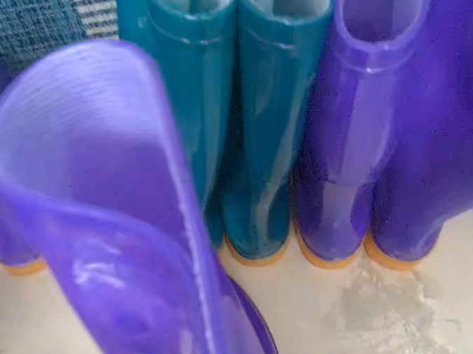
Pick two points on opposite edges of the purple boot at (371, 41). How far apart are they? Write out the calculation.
Physical size ≈ 3.3 cm
Endpoints: (330, 34), (413, 49)
Size in pixels = √((413 - 330)² + (49 - 34)²) = 84 px
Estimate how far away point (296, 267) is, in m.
0.43
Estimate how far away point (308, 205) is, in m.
0.36
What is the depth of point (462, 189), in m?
0.31
